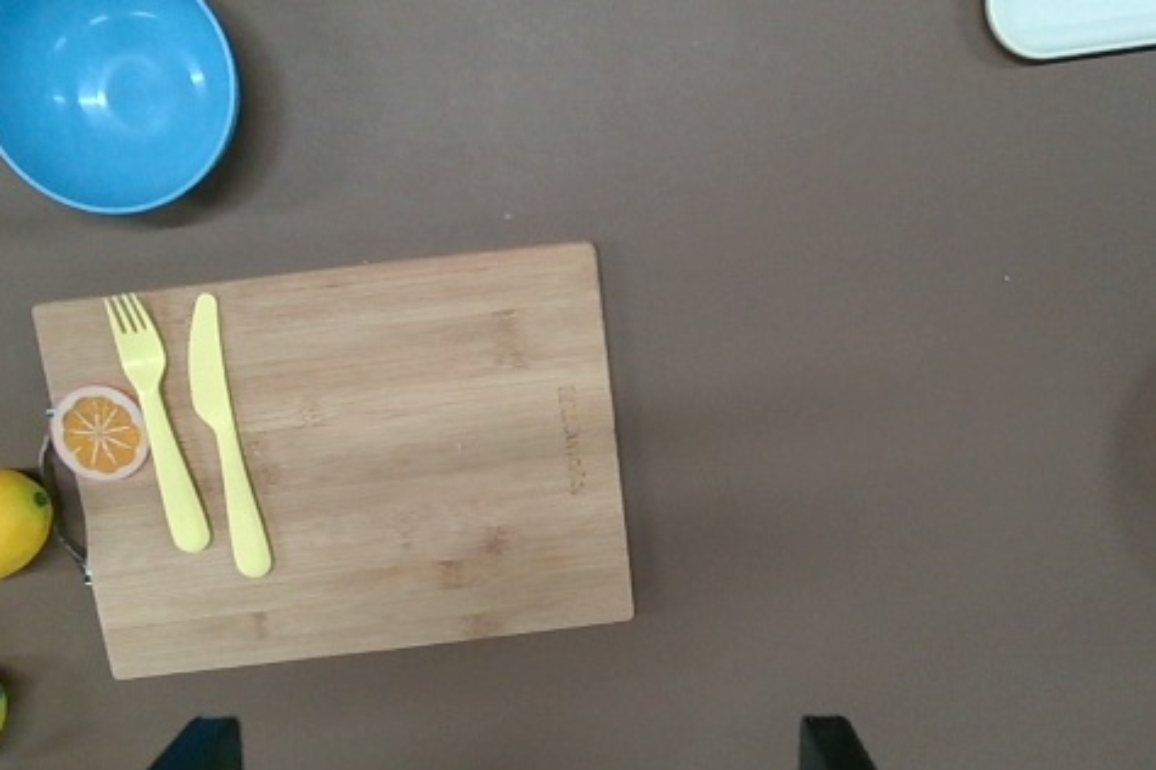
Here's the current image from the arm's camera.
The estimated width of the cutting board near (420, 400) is 0.325 m.
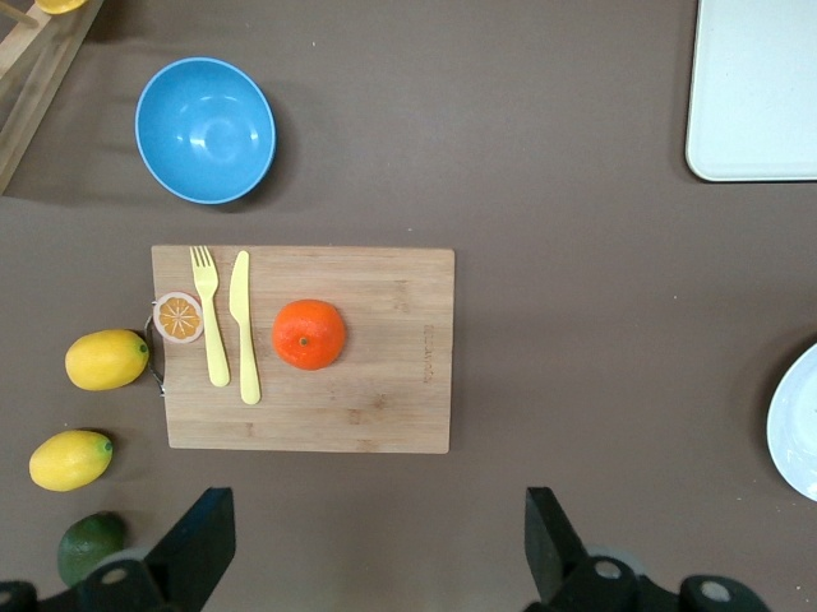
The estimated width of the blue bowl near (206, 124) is 0.134 m.
